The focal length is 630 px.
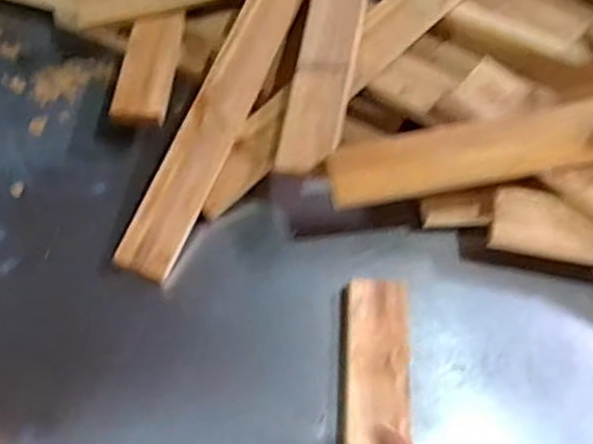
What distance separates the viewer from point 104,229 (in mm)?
693

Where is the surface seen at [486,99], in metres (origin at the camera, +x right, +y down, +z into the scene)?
(0.198, -0.127, 0.696)

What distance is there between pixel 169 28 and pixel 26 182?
0.879ft

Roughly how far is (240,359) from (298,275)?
115mm

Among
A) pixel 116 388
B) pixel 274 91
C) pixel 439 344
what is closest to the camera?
pixel 116 388

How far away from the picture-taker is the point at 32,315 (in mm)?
644

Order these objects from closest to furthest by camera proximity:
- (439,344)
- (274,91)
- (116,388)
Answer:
1. (116,388)
2. (439,344)
3. (274,91)

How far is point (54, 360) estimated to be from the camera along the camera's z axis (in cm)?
61.4

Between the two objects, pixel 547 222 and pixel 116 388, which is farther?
pixel 547 222

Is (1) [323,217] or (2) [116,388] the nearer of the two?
(2) [116,388]

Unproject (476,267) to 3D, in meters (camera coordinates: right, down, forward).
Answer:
(0.198, 0.053, 0.721)

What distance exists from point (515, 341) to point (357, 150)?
0.856 ft

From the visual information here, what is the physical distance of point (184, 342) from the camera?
0.64m

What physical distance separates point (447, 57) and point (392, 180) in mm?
223

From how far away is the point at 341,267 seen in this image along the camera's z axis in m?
0.70

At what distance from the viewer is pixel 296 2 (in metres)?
0.77

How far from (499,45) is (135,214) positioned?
1.546 ft

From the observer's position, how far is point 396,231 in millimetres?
731

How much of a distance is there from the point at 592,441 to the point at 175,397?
1.361 ft

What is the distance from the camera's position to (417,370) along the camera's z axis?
25.60 inches

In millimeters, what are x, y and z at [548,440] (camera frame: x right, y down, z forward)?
(247, 218, 631)

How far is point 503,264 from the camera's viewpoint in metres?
0.73

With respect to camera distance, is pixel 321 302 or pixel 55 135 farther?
pixel 55 135
